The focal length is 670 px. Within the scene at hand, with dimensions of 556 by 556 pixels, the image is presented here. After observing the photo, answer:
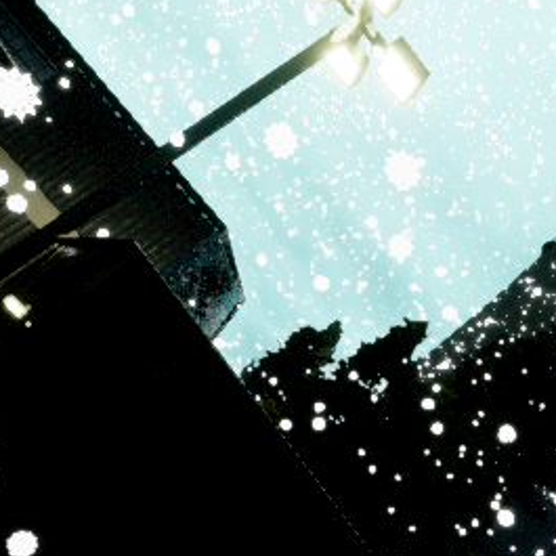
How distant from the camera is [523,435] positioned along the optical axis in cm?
1972

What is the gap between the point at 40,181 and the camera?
13686 mm

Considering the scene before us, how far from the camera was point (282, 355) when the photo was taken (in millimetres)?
29066

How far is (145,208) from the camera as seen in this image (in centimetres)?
1389

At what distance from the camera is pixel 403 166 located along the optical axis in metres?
3.04

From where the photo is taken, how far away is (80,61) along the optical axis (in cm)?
1431

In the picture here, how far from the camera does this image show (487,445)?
19242 millimetres

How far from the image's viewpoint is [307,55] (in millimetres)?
9997

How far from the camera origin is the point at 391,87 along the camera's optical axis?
10.6m

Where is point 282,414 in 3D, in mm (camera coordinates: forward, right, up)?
(15183, 158, -3182)
